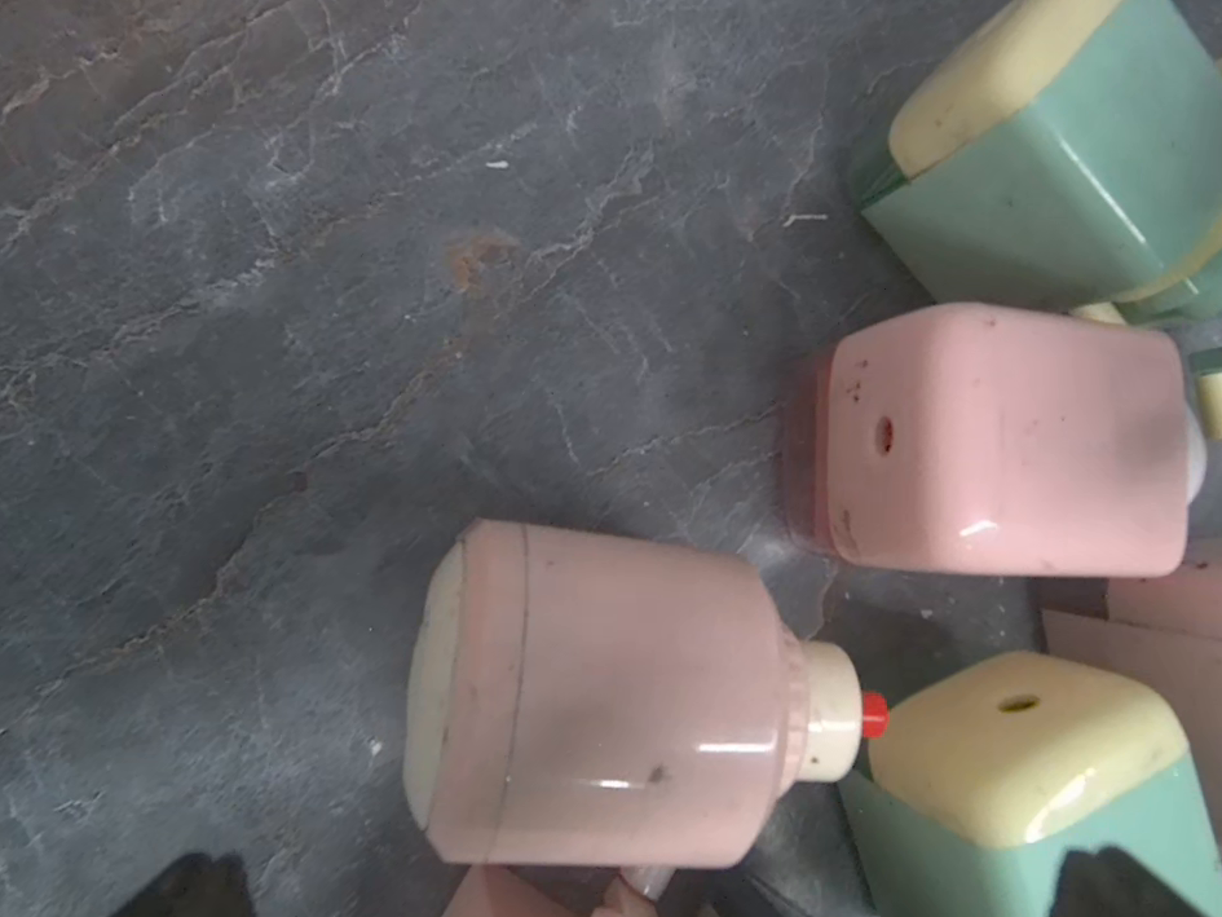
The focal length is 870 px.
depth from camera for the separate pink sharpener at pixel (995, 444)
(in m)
0.18 metres
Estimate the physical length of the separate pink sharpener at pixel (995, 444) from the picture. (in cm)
10 centimetres
